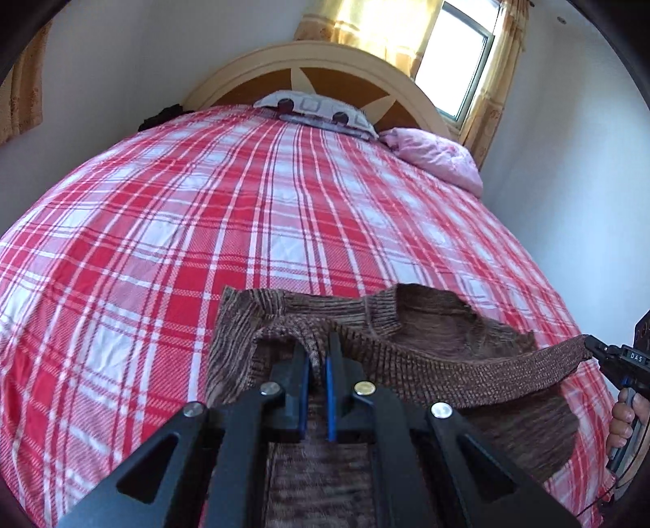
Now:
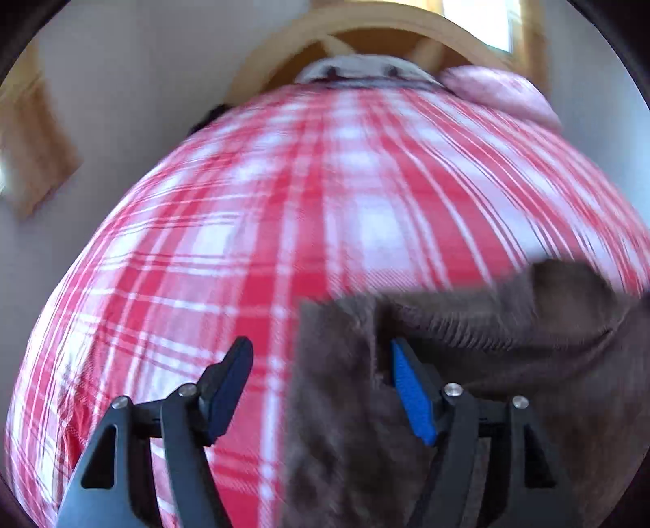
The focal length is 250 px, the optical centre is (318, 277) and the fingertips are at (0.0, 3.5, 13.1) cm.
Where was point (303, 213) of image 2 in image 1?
[231, 226]
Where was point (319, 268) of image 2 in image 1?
[237, 269]
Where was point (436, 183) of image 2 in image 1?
[341, 223]
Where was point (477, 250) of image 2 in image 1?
[359, 276]
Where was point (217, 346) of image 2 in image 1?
[156, 315]
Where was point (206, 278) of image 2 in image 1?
[150, 263]
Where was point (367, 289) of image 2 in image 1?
[270, 288]
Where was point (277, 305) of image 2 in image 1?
[205, 291]
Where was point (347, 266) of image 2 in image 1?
[259, 271]
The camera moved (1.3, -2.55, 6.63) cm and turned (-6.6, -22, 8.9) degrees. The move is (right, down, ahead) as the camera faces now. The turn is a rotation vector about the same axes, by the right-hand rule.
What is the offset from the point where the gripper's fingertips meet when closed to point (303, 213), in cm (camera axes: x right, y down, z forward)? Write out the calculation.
Match in image 1: (231, 226)
Lens distortion: too large to triangulate
Depth by eye ≈ 24.9 cm
Right of the camera ≈ -1.5 cm
Down from the camera ≈ -6.6 cm
From the fingertips = (right, down, depth) - fingertips = (-1.5, -6.6, 24.9) - (0.0, 3.5, 13.1) = (-1.5, -10.1, 11.8) cm
Would the fingertips close on that exact spot? no
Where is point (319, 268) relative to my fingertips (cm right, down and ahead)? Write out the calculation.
Match in image 1: (237, 269)
Lens distortion: small
Without the rotation = (237, 269) rotated by (6.6, 22, -8.9) degrees = (333, 246)
Parallax in y = 246 - 268 = -22 px
Pixels from centre = 246 - 277 = -31 px
Depth = (focal length * move down - pixels from centre * move ahead) / parallax = (250 * (-2.55) - (-31) * 6.63) / (-22) = (-637.5 - (-205.53)) / (-22) = -431.97 / (-22) = 19.6 cm
Right of the camera = (x - centre x) * depth / focal length = (319 - 318) * 19.6 / 250 = 0.1 cm
Down from the camera = (y - centre y) * depth / focal length = (268 - 277) * 19.6 / 250 = -0.7 cm
From the fingertips = (right, down, depth) - fingertips = (0.1, -0.7, 19.6) - (0.0, 3.5, 13.1) = (0.1, -4.2, 6.5) cm
Would the fingertips close on that exact spot? no
